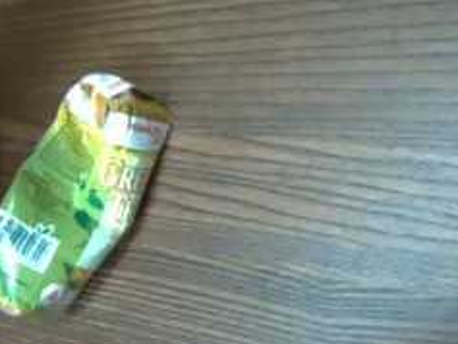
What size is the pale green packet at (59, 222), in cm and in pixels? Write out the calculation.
Actual size ≈ 13.1 cm
Edge pixels: (5, 311), (140, 92)
Size in pixels = √((140 − 5)² + (311 − 92)²) = 257 px
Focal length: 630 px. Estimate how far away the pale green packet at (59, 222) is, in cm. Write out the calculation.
Depth = focal length × actual size / size in pixels = 630 × 13.1 / 257 = 32.1 cm
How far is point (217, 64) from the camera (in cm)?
36.9
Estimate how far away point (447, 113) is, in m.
0.328
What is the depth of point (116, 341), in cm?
35.6
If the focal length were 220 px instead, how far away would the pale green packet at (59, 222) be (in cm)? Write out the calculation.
Depth = focal length × actual size / size in pixels = 220 × 13.1 / 257 = 11.2 cm
